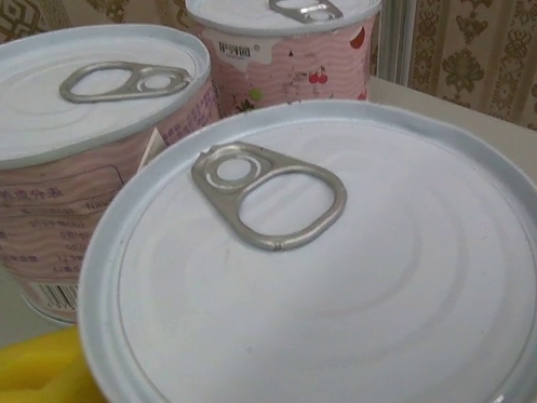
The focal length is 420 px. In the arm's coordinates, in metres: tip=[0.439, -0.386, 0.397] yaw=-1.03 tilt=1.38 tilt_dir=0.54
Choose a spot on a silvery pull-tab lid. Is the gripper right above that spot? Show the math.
Silvery pull-tab lid: pixel (217, 177)
Spot straight below the gripper: (329, 324)
Gap right in the image ≈ -0.020 m
Gap up in the image ≈ 0.008 m
Image right, in the arm's axes = (cos(yaw), sin(yaw)) = (cos(-1.03), sin(-1.03)) = (0.515, -0.857)
Image up, in the arm's axes = (-sin(yaw), cos(yaw)) = (0.857, 0.515)
Move = gap right · image right + gap up · image up = -0.020 · (0.515, -0.857) + 0.008 · (0.857, 0.515) = (-0.003, 0.021) m
Target = tip + move = (0.439, -0.386) + (-0.003, 0.021) = (0.436, -0.365) m
Length of the move = √((-0.003)² + 0.021²) = 0.021 m
Lined up (within 0.02 m)? 0.021 ≥ 0.02, so no
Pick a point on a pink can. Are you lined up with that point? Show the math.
Pink can: pixel (285, 29)
Spot straight below the gripper: (329, 324)
Gap right in the image ≈ -0.011 m
Gap up in the image ≈ 0.079 m
Image right, in the arm's axes = (cos(yaw), sin(yaw)) = (cos(-1.03), sin(-1.03)) = (0.515, -0.857)
Image up, in the arm's axes = (-sin(yaw), cos(yaw)) = (0.857, 0.515)
Move = gap right · image right + gap up · image up = -0.011 · (0.515, -0.857) + 0.079 · (0.857, 0.515) = (0.062, 0.050) m
Target = tip + move = (0.439, -0.386) + (0.062, 0.050) = (0.501, -0.336) m
Length of the move = √(0.062² + 0.050²) = 0.080 m
Lined up (within 0.02 m)? 0.080 ≥ 0.02, so no
